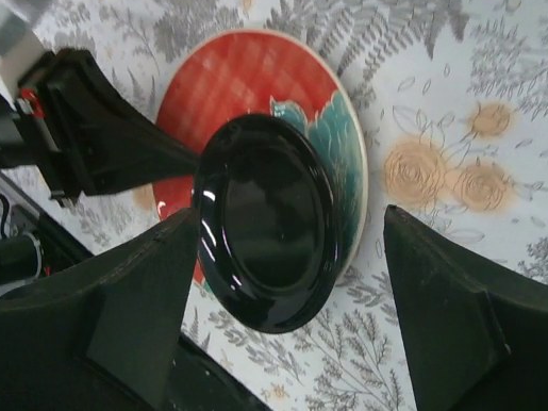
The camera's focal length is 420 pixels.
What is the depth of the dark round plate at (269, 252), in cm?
28.6
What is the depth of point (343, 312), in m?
0.30
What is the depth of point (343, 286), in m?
0.30
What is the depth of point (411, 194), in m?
0.27
